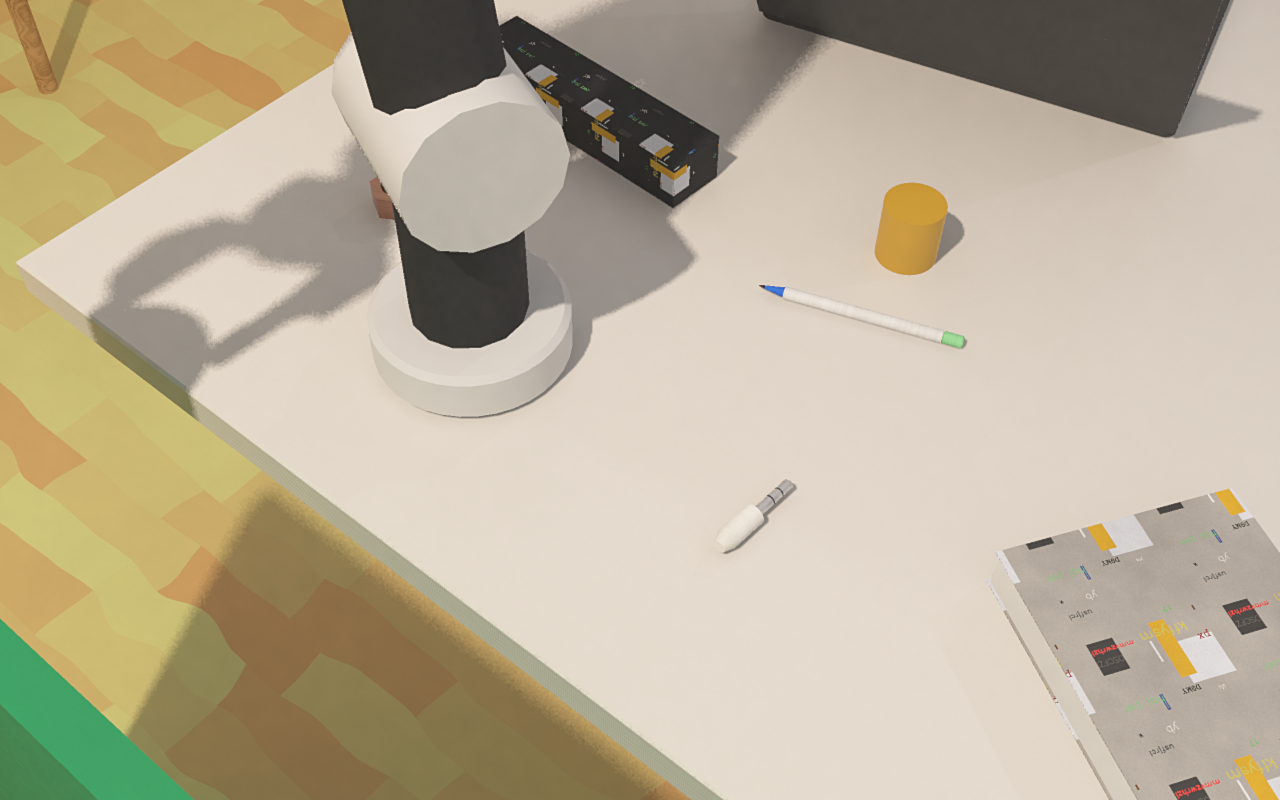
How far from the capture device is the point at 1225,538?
0.761 metres

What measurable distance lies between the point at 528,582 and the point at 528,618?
0.074ft

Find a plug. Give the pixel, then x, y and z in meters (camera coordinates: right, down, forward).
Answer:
(748, 519), at (0.059, 0.065, 0.783)

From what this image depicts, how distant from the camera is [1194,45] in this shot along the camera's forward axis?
0.890 m

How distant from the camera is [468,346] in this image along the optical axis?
2.728ft

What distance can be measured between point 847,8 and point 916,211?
21.5 cm

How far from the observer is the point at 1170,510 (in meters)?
0.772

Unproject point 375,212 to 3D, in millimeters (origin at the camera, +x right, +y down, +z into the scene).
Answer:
(-177, -126, 959)

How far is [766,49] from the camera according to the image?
3.548ft

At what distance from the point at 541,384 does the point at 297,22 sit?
1.556 meters

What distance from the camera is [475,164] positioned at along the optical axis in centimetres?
71.2

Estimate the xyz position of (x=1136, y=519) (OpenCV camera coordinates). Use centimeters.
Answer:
(26.7, 6.4, 76.8)

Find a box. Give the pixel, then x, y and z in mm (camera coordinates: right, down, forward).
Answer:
(614, 117), at (-17, -191, 967)

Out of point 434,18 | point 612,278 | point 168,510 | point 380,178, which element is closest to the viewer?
point 434,18

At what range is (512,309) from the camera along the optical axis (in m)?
0.828

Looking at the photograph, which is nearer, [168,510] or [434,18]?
[434,18]

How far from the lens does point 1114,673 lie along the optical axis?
70.7 centimetres

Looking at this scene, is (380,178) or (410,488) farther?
(410,488)

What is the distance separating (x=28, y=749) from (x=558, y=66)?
62.5cm
